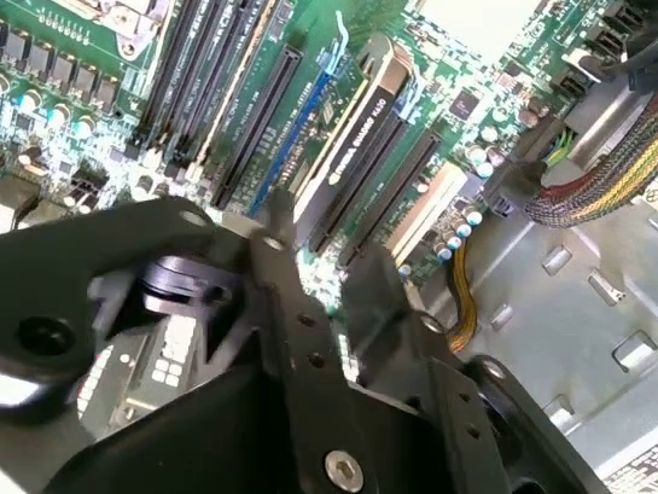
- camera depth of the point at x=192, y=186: 25 centimetres
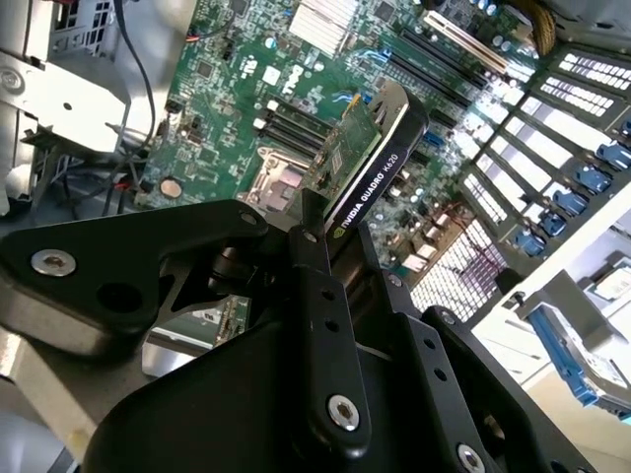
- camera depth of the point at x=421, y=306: 41 centimetres
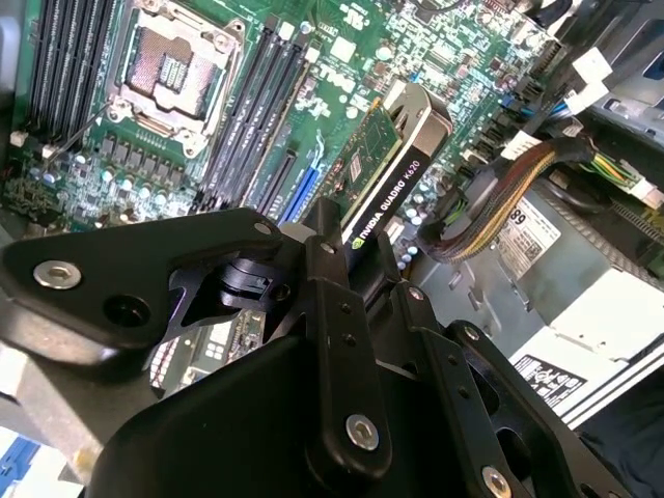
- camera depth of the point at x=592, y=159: 25 centimetres
